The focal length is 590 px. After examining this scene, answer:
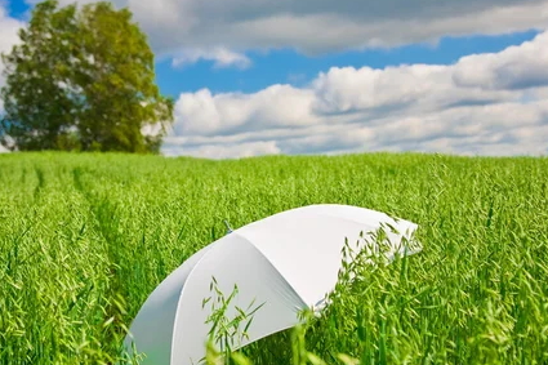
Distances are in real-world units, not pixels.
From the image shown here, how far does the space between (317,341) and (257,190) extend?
219 inches

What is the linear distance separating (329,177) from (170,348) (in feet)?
27.2

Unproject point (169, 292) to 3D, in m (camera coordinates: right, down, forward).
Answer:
(-0.62, 0.65, 3.51)

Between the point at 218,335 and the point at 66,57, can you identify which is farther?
the point at 66,57

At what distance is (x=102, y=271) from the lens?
5.07 metres

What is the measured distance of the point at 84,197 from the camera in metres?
11.5

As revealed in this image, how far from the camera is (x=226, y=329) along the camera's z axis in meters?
2.59

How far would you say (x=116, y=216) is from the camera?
832 cm

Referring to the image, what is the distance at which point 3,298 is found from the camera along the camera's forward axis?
3.78 metres

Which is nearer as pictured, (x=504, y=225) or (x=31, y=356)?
(x=31, y=356)

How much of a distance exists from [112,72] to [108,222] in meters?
34.9

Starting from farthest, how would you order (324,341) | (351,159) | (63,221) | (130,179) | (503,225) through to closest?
1. (351,159)
2. (130,179)
3. (63,221)
4. (503,225)
5. (324,341)

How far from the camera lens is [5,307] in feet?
11.6

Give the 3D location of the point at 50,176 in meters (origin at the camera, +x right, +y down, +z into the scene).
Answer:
(-6.49, -0.18, 17.23)

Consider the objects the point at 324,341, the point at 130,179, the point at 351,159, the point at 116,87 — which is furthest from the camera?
the point at 116,87

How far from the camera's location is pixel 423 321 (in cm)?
281

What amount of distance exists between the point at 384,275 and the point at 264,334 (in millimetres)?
683

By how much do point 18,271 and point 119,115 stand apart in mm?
38474

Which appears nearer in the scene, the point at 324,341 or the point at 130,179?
the point at 324,341

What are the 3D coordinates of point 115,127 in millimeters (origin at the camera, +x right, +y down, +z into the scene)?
(-10928, -3812, 40925)

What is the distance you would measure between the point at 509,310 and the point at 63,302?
2.22 meters

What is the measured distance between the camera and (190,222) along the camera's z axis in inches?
250

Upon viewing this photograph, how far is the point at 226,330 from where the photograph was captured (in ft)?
8.32
